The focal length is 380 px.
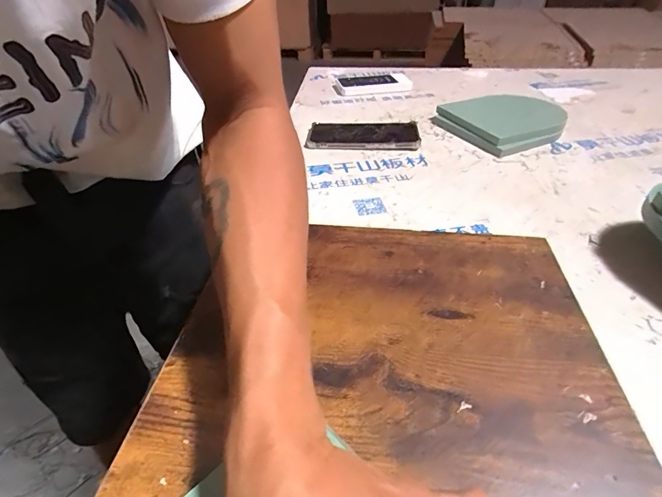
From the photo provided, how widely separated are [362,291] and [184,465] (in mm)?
183

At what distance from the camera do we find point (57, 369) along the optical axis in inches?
19.97

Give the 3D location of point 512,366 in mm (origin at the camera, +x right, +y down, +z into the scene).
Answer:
(133, 87, 280)

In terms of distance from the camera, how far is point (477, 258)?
1.223 feet

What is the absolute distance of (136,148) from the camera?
357 millimetres

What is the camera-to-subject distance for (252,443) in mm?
178

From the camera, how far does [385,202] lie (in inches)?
17.73

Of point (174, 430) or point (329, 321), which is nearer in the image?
point (174, 430)

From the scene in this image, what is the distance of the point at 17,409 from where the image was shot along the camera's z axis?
1.12 meters

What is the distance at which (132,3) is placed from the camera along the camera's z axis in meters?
0.24

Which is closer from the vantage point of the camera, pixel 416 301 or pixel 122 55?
pixel 122 55

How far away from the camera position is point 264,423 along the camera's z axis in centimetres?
18.4

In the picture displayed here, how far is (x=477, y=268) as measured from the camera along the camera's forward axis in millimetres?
356

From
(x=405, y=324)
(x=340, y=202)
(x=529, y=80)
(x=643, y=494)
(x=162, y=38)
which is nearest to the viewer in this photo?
(x=643, y=494)

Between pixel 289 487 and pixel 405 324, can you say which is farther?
pixel 405 324

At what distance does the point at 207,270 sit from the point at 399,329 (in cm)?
42.4

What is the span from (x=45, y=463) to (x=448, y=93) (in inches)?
52.87

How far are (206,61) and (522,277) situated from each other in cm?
31.3

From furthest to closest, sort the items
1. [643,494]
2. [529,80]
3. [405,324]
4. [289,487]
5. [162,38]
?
1. [529,80]
2. [405,324]
3. [162,38]
4. [643,494]
5. [289,487]

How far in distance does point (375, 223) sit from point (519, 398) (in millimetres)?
221

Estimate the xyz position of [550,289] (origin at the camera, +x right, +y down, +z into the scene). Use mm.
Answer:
(195, 36, 338)

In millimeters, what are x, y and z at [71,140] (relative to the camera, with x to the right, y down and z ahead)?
(-185, -77, 272)

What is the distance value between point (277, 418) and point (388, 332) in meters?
0.14
